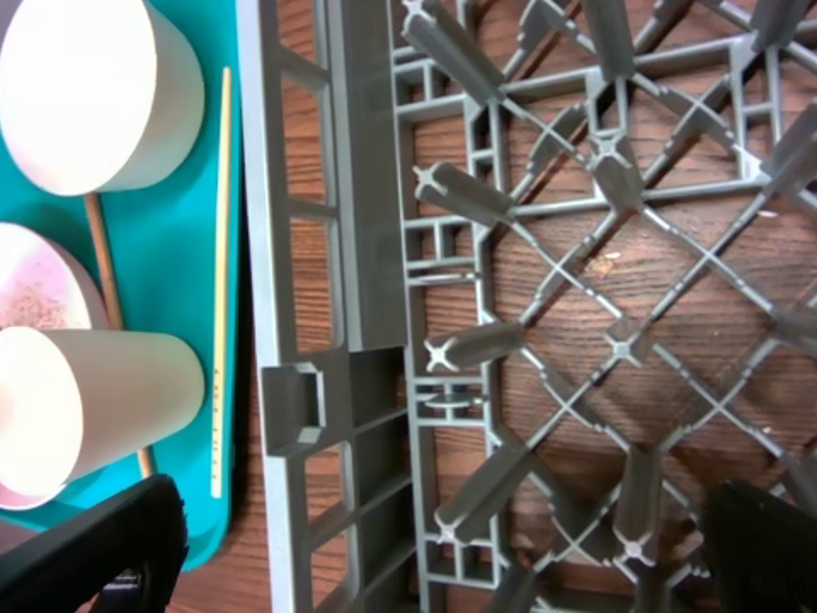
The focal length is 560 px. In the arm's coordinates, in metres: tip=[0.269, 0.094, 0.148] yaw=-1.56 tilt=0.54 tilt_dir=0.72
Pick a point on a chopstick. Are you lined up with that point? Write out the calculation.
Chopstick: at (96, 218)
Going straight down, the gripper lands at: (562, 388)
Gap right in the picture ≈ -0.290 m
Gap up in the picture ≈ 0.077 m
Picture right, in the arm's axes = (cos(yaw), sin(yaw)) = (cos(-1.56), sin(-1.56)) = (0.011, -1.000)
Picture up, in the arm's axes = (-sin(yaw), cos(yaw)) = (1.000, 0.011)
Move = gap right × picture right + gap up × picture up = -0.290 × (0.011, -1.000) + 0.077 × (1.000, 0.011) = (0.074, 0.291) m
New position = tip + move = (0.269, 0.094) + (0.074, 0.291) = (0.343, 0.385) m
Length of the move = √(0.074² + 0.291²) = 0.300 m
Lined up (within 0.02 m)? 0.300 ≥ 0.02, so no
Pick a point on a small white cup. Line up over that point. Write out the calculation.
Small white cup: at (99, 92)
Going straight down, the gripper lands at: (562, 388)
Gap right in the picture ≈ -0.263 m
Gap up in the picture ≈ 0.146 m
Picture right, in the arm's axes = (cos(yaw), sin(yaw)) = (cos(-1.56), sin(-1.56)) = (0.011, -1.000)
Picture up, in the arm's axes = (-sin(yaw), cos(yaw)) = (1.000, 0.011)
Move = gap right × picture right + gap up × picture up = -0.263 × (0.011, -1.000) + 0.146 × (1.000, 0.011) = (0.143, 0.265) m
New position = tip + move = (0.269, 0.094) + (0.143, 0.265) = (0.412, 0.359) m
Length of the move = √(0.143² + 0.265²) = 0.301 m
Already lined up (within 0.02 m)? 0.301 ≥ 0.02, so no
